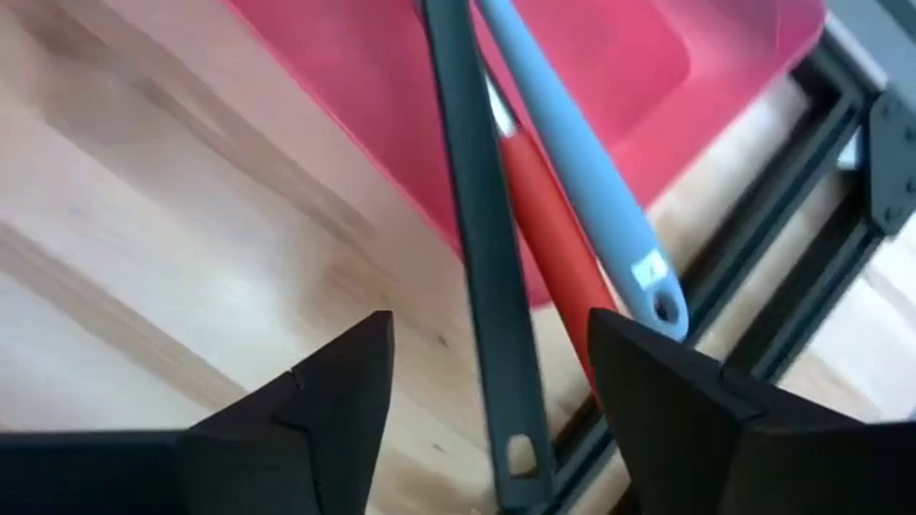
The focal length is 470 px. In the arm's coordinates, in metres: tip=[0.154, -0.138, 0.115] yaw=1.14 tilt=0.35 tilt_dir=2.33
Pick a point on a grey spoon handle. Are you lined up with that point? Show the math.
Grey spoon handle: pixel (495, 272)
Spot straight below the gripper: (467, 304)
Error right in the picture ≈ 0.010 m
Error up in the picture ≈ 0.011 m
Picture right, in the arm's axes = (cos(yaw), sin(yaw)) = (cos(1.14), sin(1.14)) = (0.418, 0.909)
Picture up, in the arm's axes = (-sin(yaw), cos(yaw)) = (-0.909, 0.418)
Move = error right · picture right + error up · picture up = 0.010 · (0.418, 0.909) + 0.011 · (-0.909, 0.418) = (-0.006, 0.014) m
Goal = tip + move = (0.154, -0.138) + (-0.006, 0.014) = (0.148, -0.124) m
Distance to move = √((-0.006)² + 0.014²) = 0.015 m
Lined up (within 0.02 m)? 0.015 < 0.02, so yes
